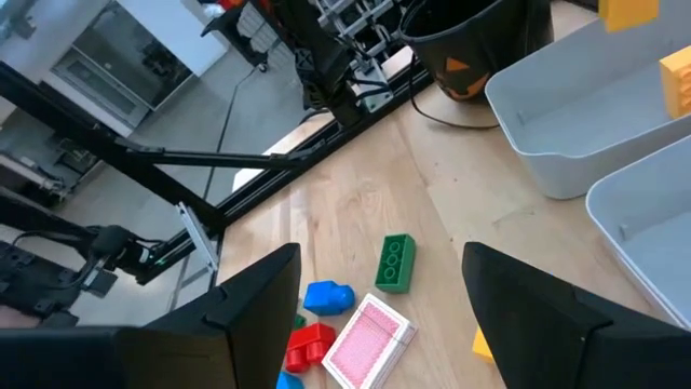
Compute the distance from the fingertips to the green block at pixel column 396, row 258. Report lengths in mm. Tell me briefly.
About 291 millimeters.
move needed by the fingertips to reach the blue block at pixel column 329, row 297, gripper frame
Report lengths in mm. Reply in plain English.
To get to the blue block at pixel column 329, row 297: 31 millimeters left, 197 millimeters down and 244 millimeters forward.
Wrist camera view: which way, up or down, to aim the gripper at the yellow block at pixel column 675, row 65? Answer in a sentence.
It's up.
What lateral offset do the fingertips have to make up to be aligned with the yellow block at pixel column 675, row 65? Report lengths in mm. Answer in a sentence.
That's 251 millimeters right.
Which gripper-frame move puts the fingers right at the red block at pixel column 310, row 340? Report lengths in mm. Answer in a sentence.
Move the gripper 52 millimeters left, 230 millimeters down and 209 millimeters forward.
How much more must the gripper move forward for its fingers to be level with the yellow block at pixel column 675, row 65? Report lengths in mm. Tell me briefly.
Approximately 200 millimeters.
